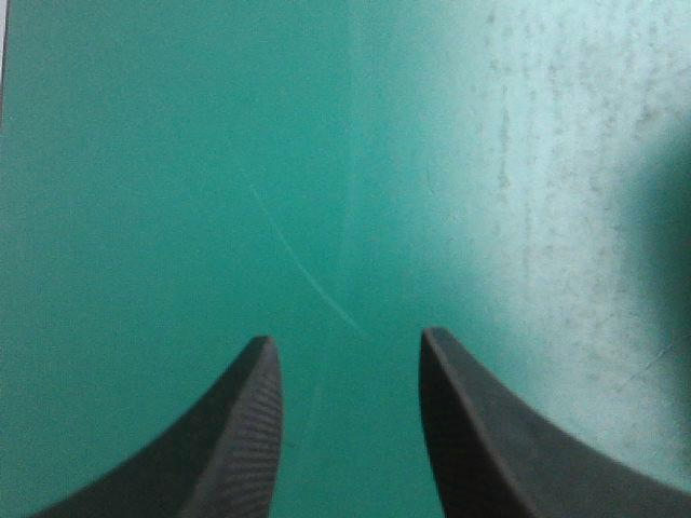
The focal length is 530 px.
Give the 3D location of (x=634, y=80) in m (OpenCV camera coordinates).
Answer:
(0.123, -0.064, 0.227)

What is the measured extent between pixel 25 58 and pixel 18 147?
5.0cm

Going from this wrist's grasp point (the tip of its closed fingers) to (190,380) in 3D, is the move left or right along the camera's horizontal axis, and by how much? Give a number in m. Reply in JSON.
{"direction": "left", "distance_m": 0.076}

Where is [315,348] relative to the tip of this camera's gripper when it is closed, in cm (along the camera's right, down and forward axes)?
(-1.4, 2.3, 13.1)

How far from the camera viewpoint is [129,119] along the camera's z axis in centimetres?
28.3

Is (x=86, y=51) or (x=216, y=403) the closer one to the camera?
(x=216, y=403)

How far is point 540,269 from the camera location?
0.754 ft

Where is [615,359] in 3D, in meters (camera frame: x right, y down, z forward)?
(0.112, 0.052, 0.220)

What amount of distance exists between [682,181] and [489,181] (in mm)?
75

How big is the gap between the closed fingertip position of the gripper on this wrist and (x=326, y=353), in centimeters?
13.2

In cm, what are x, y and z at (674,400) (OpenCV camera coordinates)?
(13.2, 6.7, 21.4)

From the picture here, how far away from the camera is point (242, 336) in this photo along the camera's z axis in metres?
0.260

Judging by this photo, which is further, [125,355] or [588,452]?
[125,355]

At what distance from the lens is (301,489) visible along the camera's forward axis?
0.810 ft

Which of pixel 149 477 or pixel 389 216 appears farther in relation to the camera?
pixel 389 216

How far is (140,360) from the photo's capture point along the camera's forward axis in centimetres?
27.1

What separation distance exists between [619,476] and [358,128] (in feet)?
0.681

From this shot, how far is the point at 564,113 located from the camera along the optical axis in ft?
0.763

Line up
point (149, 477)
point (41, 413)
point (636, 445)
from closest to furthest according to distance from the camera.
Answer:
1. point (149, 477)
2. point (636, 445)
3. point (41, 413)

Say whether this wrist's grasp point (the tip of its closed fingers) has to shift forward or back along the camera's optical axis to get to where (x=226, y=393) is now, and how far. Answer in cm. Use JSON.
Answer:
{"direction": "back", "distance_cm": 2.9}

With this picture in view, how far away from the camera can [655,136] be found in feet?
0.733

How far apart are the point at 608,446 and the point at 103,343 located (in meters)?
0.239

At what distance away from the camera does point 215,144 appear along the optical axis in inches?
10.68

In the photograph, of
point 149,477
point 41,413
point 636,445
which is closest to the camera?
point 149,477

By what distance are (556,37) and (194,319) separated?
0.213 metres

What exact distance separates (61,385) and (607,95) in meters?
0.297

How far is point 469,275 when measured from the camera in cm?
23.7
